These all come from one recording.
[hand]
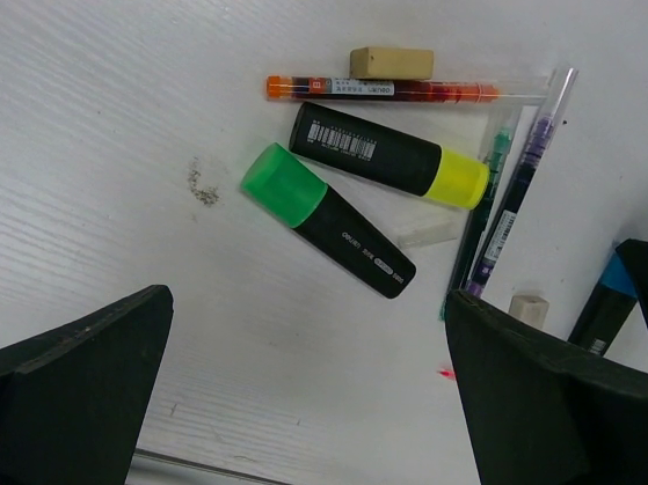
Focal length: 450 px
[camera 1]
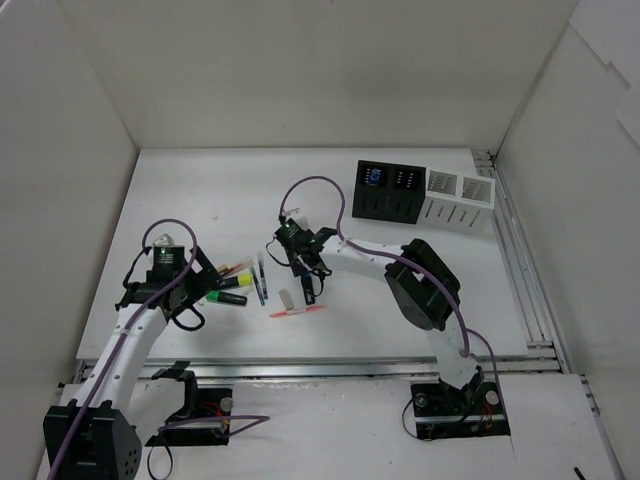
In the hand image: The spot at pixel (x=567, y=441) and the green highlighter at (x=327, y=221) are 0.152 meters apart.
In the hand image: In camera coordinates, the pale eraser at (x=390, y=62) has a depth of 0.196 meters.
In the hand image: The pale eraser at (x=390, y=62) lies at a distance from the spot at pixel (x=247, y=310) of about 0.137 meters.
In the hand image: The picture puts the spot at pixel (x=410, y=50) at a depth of 0.197 meters.
